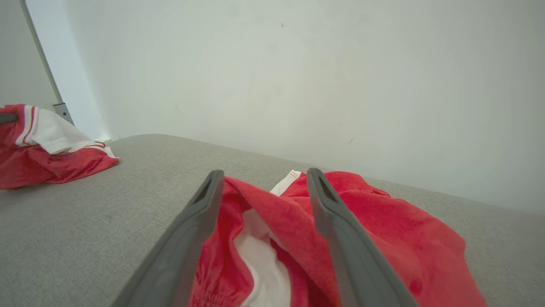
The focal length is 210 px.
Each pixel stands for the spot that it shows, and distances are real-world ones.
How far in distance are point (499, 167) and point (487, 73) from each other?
0.593ft

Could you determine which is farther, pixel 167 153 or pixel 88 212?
pixel 167 153

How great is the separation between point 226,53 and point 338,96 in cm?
31.2

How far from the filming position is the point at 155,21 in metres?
0.622

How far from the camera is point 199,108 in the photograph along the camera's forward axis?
2.206ft

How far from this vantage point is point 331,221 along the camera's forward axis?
0.250ft

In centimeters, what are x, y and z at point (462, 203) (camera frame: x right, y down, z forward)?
(27.2, 7.2, 28.7)

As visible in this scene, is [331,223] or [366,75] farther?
[366,75]

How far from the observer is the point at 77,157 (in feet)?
1.075

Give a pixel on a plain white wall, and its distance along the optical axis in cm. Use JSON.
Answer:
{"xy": [297, 85], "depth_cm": 49.6}

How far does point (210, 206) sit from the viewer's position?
87 mm

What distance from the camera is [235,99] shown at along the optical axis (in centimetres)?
59.3

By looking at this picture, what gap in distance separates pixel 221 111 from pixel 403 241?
0.561 meters

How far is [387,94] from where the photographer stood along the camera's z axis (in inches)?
16.61

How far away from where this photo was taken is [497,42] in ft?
1.049

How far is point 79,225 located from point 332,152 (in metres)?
0.481

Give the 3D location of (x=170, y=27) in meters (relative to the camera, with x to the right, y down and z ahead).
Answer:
(-0.292, -0.366, 0.603)

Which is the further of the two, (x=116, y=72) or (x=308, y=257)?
(x=116, y=72)
